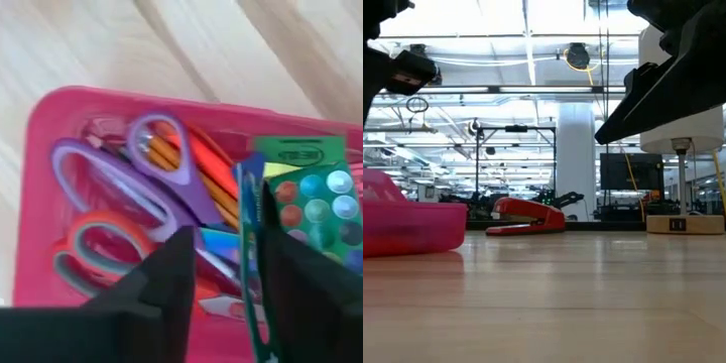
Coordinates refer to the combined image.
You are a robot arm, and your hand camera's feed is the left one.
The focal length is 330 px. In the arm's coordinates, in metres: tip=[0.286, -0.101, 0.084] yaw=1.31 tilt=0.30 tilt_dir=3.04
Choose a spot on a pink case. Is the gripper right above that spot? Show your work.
Pink case: at (41, 191)
Going straight down, the gripper lands at: (225, 212)
Gap right in the image ≈ -0.101 m
Gap up in the image ≈ 0.012 m
Image right, in the arm's axes = (cos(yaw), sin(yaw)) = (cos(1.31), sin(1.31)) = (0.258, 0.966)
Image up, in the arm's axes = (-sin(yaw), cos(yaw)) = (-0.966, 0.258)
Move = gap right × image right + gap up × image up = -0.101 × (0.258, 0.966) + 0.012 × (-0.966, 0.258) = (-0.038, -0.094) m
Target = tip + move = (0.286, -0.101) + (-0.038, -0.094) = (0.248, -0.195) m
Length of the move = √((-0.038)² + (-0.094)²) = 0.101 m
Lined up (within 0.02 m)? 0.101 ≥ 0.02, so no
